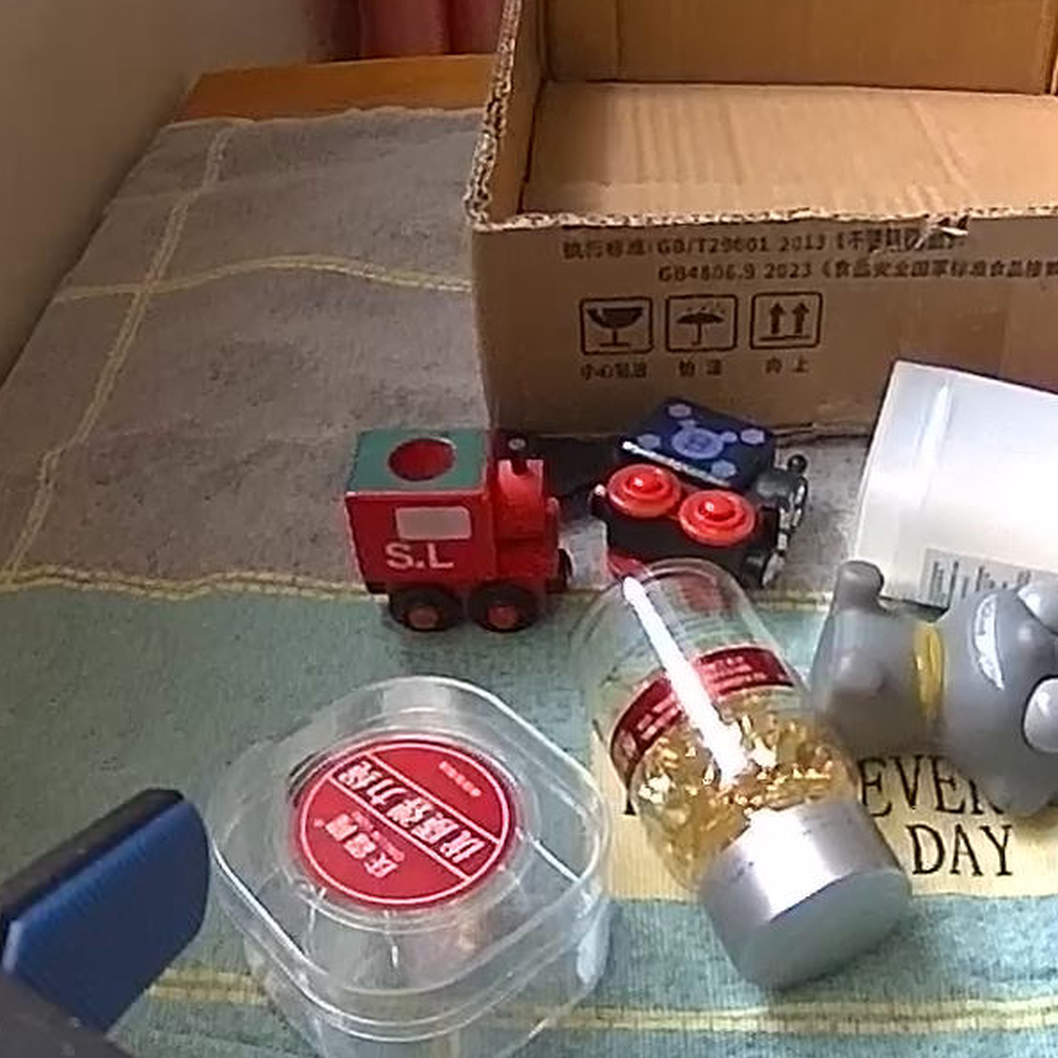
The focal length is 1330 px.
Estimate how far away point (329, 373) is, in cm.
42.1
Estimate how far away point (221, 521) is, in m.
0.378
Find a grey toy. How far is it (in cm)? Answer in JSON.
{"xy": [996, 689], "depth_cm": 28.4}
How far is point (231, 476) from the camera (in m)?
0.390
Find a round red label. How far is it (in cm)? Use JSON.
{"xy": [394, 824], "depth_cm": 25.3}
